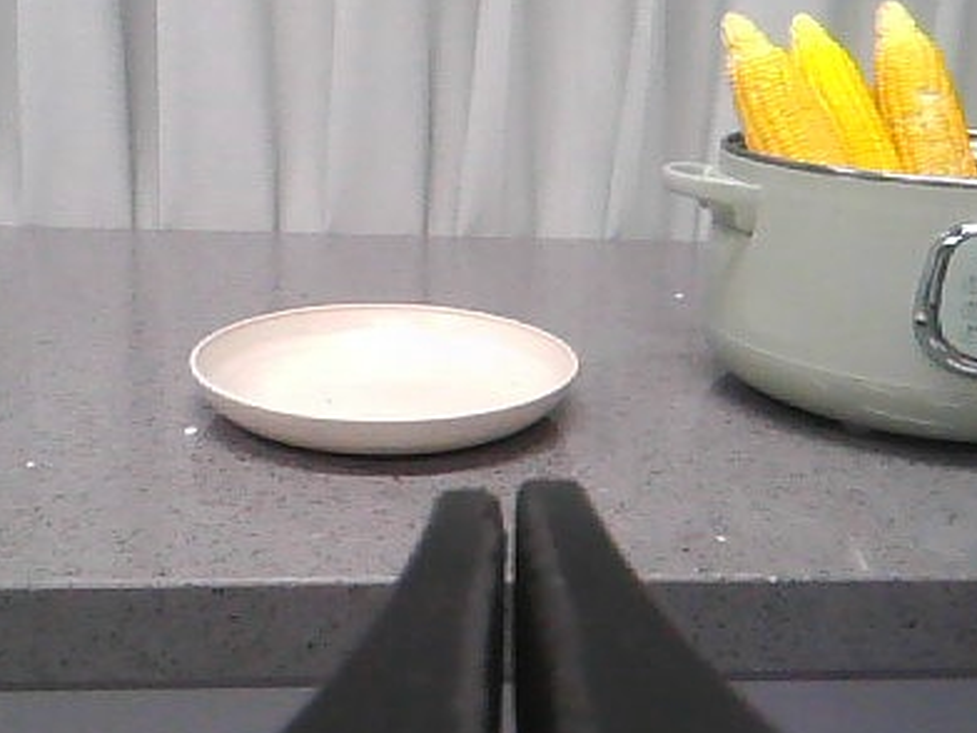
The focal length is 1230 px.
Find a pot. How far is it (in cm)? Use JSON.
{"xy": [933, 307], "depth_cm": 56.9}
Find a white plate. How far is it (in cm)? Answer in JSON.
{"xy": [322, 377], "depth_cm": 66.8}
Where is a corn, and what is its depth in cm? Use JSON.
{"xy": [915, 95], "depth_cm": 69.8}
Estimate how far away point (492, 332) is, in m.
0.71
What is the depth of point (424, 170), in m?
1.07
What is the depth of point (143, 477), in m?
0.54
